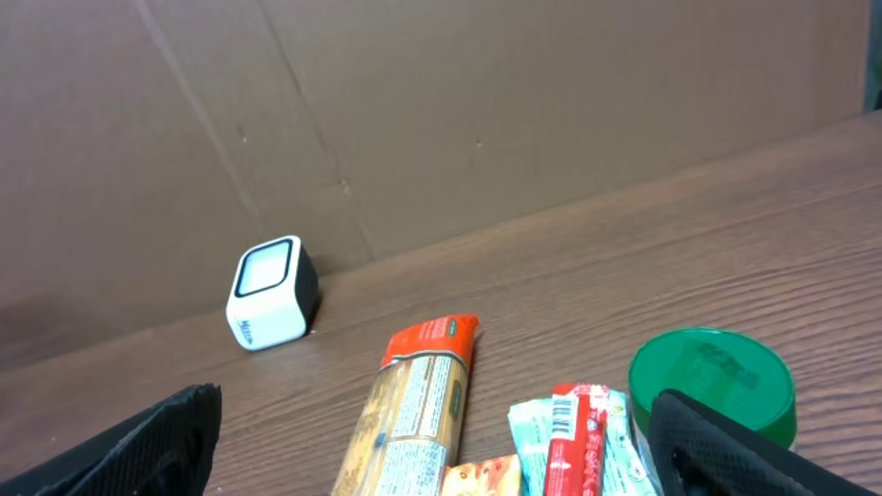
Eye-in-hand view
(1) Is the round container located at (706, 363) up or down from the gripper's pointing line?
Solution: Down
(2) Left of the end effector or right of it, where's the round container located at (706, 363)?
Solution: Right
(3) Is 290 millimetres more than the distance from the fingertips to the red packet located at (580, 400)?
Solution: Yes
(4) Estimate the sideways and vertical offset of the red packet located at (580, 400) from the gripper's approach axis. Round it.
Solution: Right by 9 centimetres, down by 13 centimetres
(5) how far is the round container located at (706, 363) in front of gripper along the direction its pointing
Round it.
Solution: Approximately 9 centimetres
